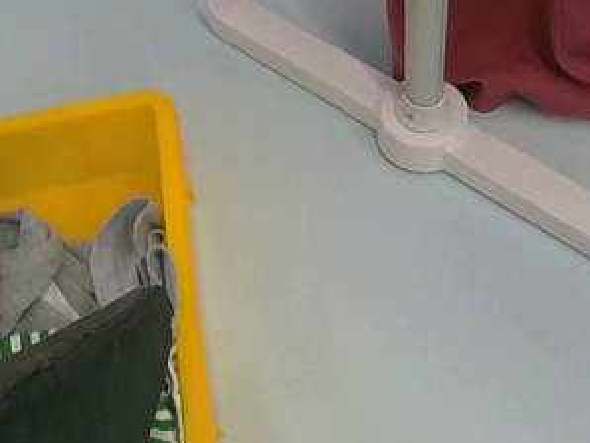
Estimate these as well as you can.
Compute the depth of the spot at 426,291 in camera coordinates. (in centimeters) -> 44.7 cm from the camera.
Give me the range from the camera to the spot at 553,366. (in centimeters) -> 41.4 cm or so.
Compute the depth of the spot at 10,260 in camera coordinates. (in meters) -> About 0.432 m from the camera.
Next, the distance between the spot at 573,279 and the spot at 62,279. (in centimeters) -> Close to 28.9 cm.
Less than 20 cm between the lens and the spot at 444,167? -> No.
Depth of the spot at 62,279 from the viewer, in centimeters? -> About 44.5 cm from the camera.
